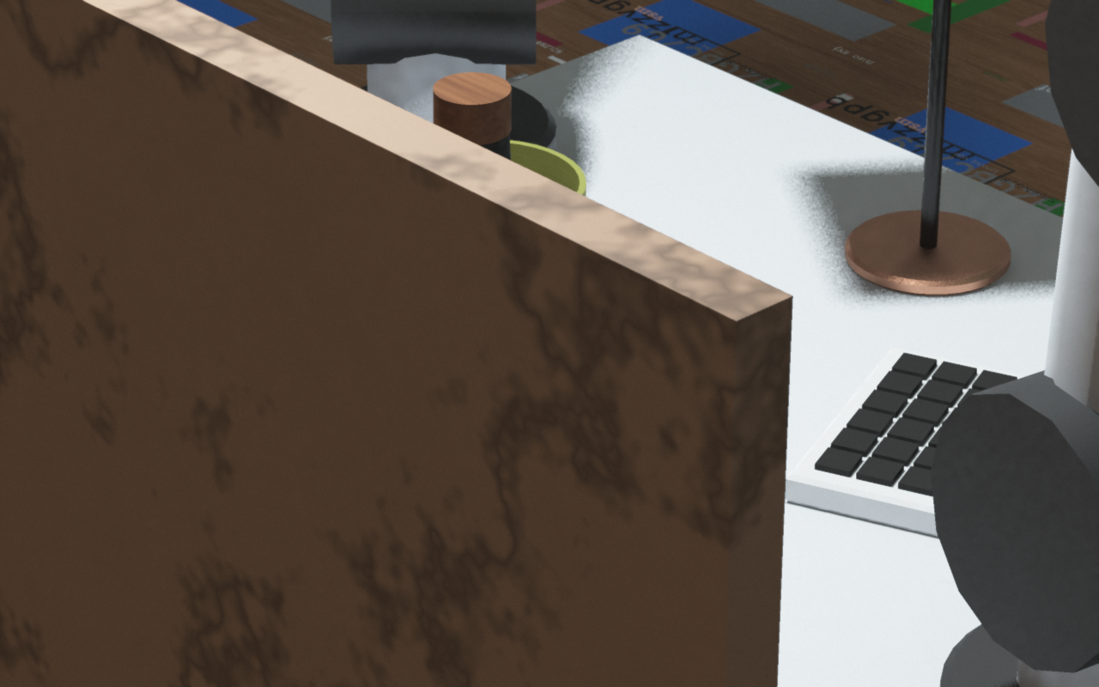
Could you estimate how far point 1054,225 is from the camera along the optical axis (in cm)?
186.4

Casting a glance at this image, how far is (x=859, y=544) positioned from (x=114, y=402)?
51.4 cm

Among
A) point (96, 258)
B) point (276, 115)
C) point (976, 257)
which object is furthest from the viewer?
point (976, 257)

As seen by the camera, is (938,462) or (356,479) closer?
(356,479)

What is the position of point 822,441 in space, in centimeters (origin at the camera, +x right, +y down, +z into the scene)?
(11.9, 4.3, 164.5)

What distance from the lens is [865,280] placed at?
5.941ft

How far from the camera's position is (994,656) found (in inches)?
57.38

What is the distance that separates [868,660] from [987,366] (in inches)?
10.14

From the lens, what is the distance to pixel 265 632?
44.84 inches

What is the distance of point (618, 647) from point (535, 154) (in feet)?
2.50

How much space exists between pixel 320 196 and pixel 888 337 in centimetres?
75.1

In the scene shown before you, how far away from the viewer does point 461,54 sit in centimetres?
183.1

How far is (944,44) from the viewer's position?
5.813 feet

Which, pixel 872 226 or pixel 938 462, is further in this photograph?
pixel 872 226

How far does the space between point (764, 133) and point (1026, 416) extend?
0.62 m

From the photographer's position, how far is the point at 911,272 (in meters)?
1.80

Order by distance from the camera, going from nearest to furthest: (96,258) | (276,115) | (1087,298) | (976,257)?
(276,115) < (96,258) < (1087,298) < (976,257)

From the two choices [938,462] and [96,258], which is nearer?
[96,258]

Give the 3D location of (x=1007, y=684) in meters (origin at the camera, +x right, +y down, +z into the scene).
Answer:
(0.174, 0.130, 1.440)

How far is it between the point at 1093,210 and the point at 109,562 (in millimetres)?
368

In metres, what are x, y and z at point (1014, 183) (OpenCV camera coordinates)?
(0.448, -0.154, 3.641)

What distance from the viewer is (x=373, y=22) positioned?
5.947 feet

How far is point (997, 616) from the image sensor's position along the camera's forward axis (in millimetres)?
1398
